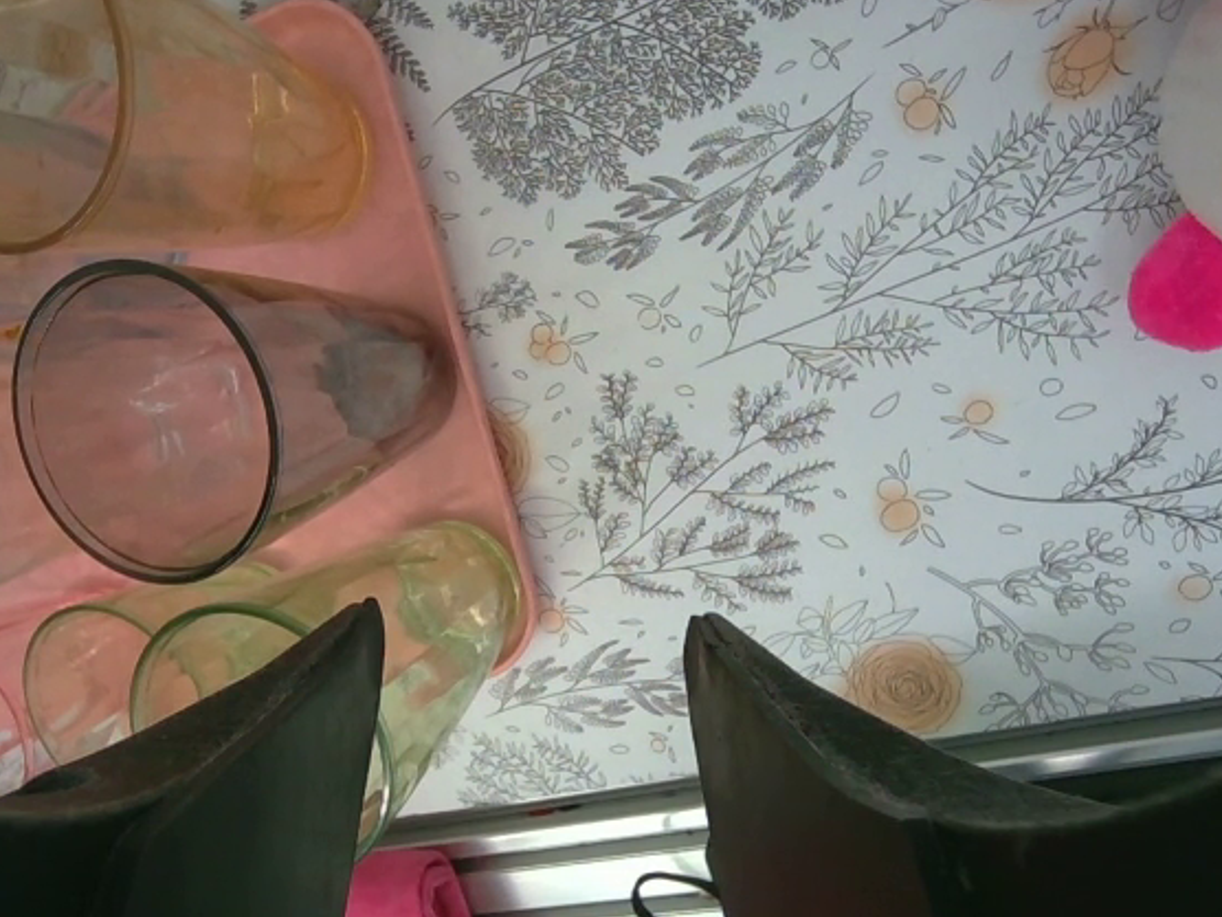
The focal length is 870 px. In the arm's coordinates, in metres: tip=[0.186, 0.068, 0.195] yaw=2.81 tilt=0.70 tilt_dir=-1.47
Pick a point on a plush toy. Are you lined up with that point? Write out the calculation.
Plush toy: pixel (1185, 291)
Where the gripper would land if lowered vertically: (707, 457)
Offset right in the picture: about 0.133 m
Offset up in the picture: about 0.059 m
Picture right, in the arm's axes = (cos(yaw), sin(yaw)) = (cos(2.81), sin(2.81)) = (-0.946, 0.326)
Picture up, in the arm's axes = (-sin(yaw), cos(yaw)) = (-0.326, -0.946)
Move = offset right * picture right + offset up * picture up = 0.133 * (-0.946, 0.326) + 0.059 * (-0.326, -0.946) = (-0.145, -0.012) m
Target = tip + move = (0.186, 0.068) + (-0.145, -0.012) = (0.041, 0.056) m
Distance to move = sqrt((-0.145)^2 + (-0.012)^2) = 0.145 m
Lined up (within 0.02 m)? 0.145 >= 0.02, so no
